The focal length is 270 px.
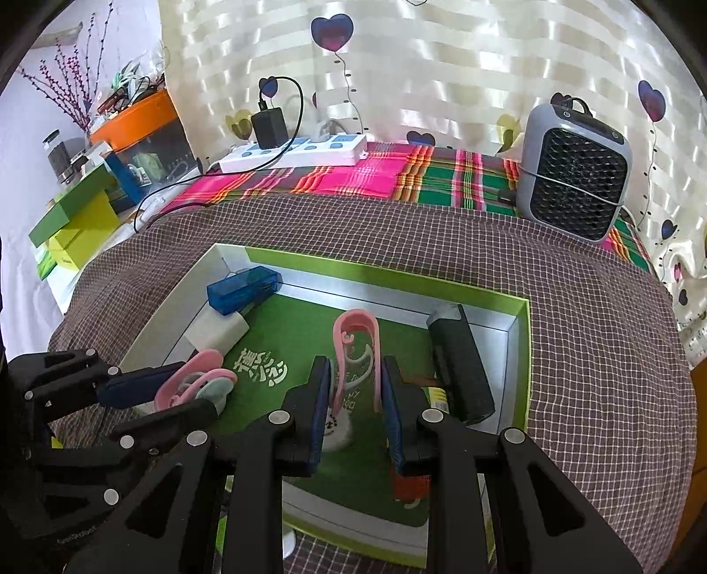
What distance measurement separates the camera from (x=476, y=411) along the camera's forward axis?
0.109 metres

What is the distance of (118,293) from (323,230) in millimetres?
263

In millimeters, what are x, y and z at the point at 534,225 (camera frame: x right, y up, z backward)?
(178, 69, -216)

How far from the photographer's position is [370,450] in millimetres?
126

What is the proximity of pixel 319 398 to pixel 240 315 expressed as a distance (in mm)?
108

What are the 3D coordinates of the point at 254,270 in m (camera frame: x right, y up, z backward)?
(-0.074, 0.020, -0.197)

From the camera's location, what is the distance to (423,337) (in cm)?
16.5

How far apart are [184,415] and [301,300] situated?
0.393ft

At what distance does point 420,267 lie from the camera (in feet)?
0.680

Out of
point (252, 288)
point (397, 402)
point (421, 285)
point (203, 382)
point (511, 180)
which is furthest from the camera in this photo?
point (511, 180)

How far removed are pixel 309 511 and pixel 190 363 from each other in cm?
9.9

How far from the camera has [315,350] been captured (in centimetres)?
16.9

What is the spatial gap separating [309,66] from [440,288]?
0.411 m

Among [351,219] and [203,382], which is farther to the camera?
[351,219]

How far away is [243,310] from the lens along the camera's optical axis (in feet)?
0.588

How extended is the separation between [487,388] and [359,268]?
0.102 metres

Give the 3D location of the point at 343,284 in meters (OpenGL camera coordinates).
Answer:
(-0.006, 0.008, -0.183)

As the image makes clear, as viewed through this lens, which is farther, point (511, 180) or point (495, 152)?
point (495, 152)

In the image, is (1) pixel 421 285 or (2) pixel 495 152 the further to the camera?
(2) pixel 495 152

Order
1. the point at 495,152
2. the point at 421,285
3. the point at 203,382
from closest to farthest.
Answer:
1. the point at 203,382
2. the point at 421,285
3. the point at 495,152

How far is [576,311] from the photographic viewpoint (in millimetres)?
161

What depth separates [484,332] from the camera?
0.159m

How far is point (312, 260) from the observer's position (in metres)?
0.177
